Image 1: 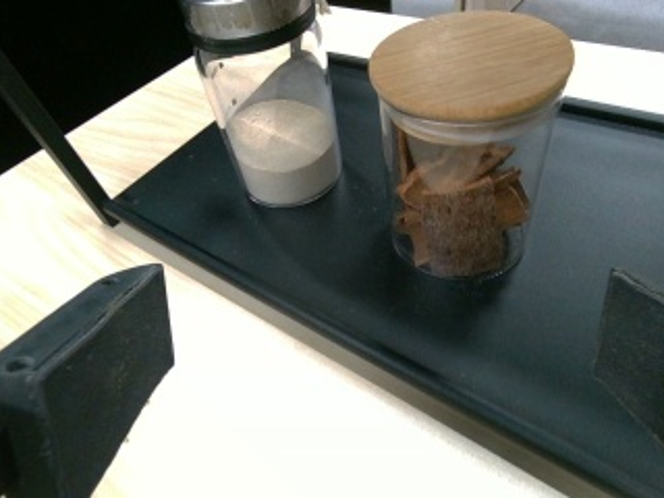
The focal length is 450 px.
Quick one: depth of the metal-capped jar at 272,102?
Roughly 7.7 inches.

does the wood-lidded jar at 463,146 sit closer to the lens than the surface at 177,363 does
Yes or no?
Yes.

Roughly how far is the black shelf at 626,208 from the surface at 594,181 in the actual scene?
Roughly 0.9 inches.

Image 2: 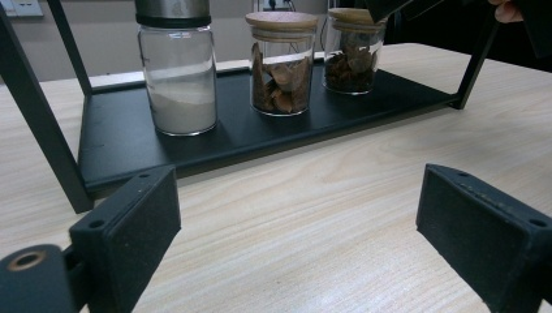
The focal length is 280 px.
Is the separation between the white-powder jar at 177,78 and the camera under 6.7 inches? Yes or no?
No.

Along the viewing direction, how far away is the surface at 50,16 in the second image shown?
Roughly 47.5 inches.

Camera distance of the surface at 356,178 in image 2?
Roughly 8.6 inches.

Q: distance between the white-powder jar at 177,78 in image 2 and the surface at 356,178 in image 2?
Roughly 6.2 inches.

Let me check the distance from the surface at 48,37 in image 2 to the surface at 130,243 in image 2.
Roughly 63.6 inches.

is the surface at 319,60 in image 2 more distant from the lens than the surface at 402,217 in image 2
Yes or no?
Yes.

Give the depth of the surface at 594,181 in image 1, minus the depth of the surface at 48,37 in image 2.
-40.0 inches.

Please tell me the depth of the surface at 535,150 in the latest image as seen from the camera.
Roughly 10.1 inches.

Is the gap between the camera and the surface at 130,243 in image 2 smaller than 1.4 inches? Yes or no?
No.

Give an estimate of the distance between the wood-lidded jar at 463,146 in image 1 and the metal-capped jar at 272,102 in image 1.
Roughly 3.6 inches.

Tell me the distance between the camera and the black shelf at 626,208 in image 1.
Roughly 8.2 inches.

